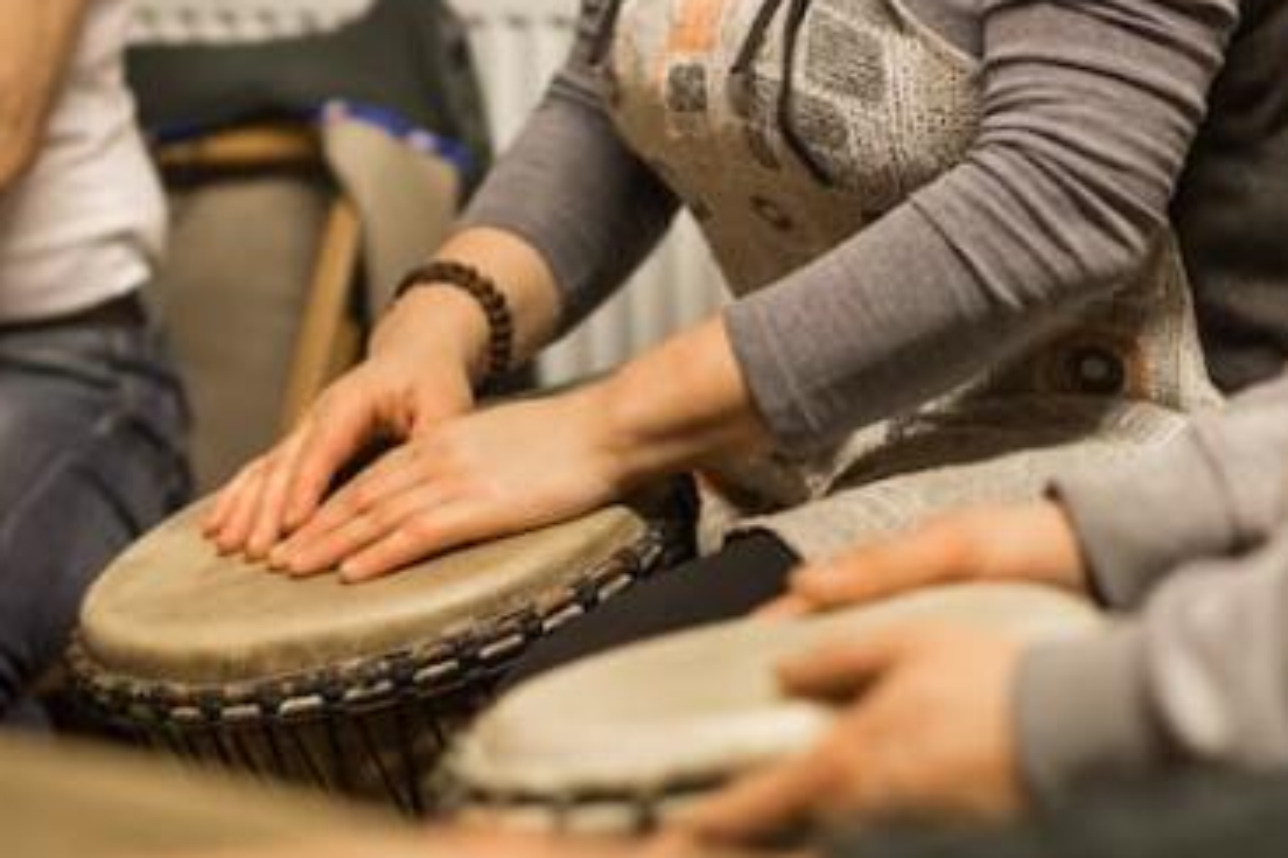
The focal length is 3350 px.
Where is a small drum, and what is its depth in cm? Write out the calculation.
Pixel: (687, 712)
Opposite edges: (435, 796), (1079, 600)
Span in pixels = √((1079 - 435)² + (796 - 600)²) = 673 px
True span ≈ 28.0 cm
Distance = focal length · true span / span in pixels = 3350 · 28.0 / 673 = 139.4 cm
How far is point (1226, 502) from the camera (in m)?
1.493
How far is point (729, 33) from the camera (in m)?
1.863
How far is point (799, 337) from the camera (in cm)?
174.1
